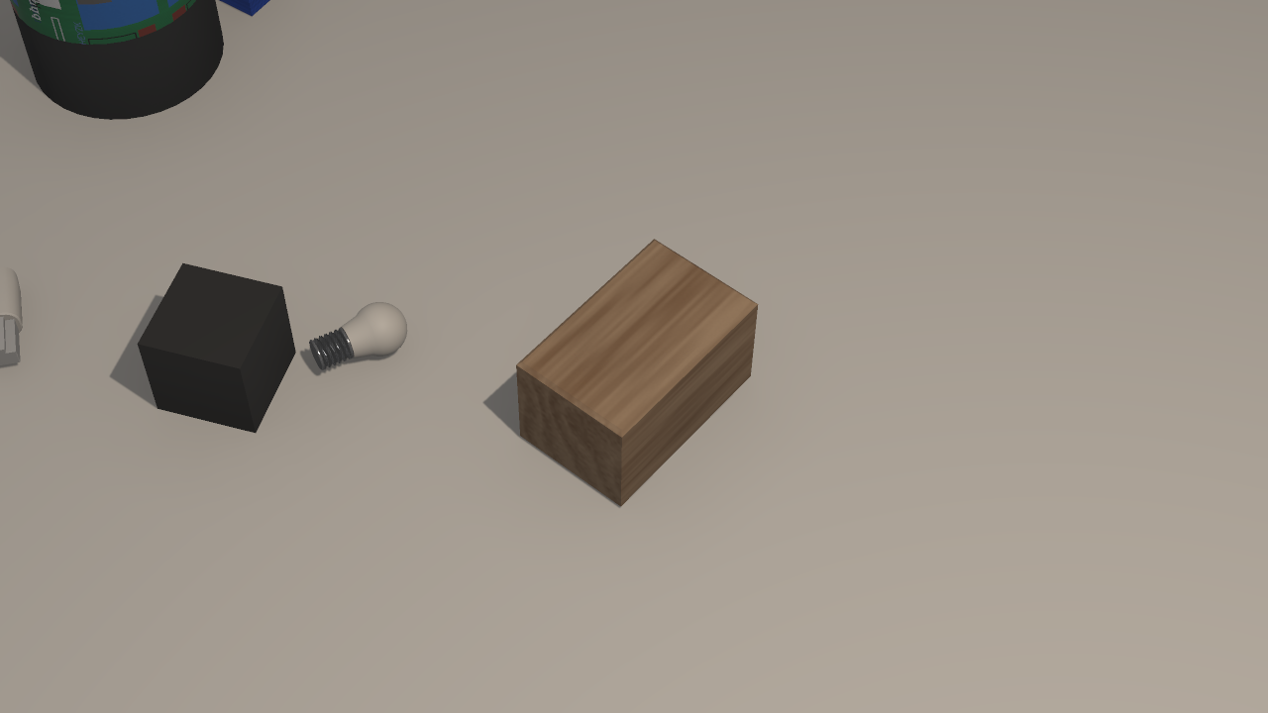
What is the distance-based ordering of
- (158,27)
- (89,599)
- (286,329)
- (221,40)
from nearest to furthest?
(89,599)
(286,329)
(158,27)
(221,40)

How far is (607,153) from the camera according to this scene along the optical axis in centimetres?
74.7

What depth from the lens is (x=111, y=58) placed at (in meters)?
0.729

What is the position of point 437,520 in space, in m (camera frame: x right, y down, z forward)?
(-0.066, 0.055, 0.644)

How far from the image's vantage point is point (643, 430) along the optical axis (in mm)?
626

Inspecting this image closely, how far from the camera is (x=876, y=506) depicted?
0.650 m

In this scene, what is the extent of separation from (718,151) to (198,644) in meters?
0.277

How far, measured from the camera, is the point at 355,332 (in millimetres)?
672

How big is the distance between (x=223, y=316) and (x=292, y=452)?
5.2 centimetres

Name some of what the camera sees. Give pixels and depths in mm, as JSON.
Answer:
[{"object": "cube", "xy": [218, 348], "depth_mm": 641}]

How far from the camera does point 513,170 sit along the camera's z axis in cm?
74.1

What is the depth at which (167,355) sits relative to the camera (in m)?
0.641

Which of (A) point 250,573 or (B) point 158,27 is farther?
(B) point 158,27

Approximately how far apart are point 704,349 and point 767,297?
76mm

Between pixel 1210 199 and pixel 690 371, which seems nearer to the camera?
pixel 690 371

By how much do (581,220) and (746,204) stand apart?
0.206 ft

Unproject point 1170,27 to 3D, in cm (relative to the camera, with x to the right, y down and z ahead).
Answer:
(22.1, -13.6, 79.5)

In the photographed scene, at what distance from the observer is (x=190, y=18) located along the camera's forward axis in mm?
739
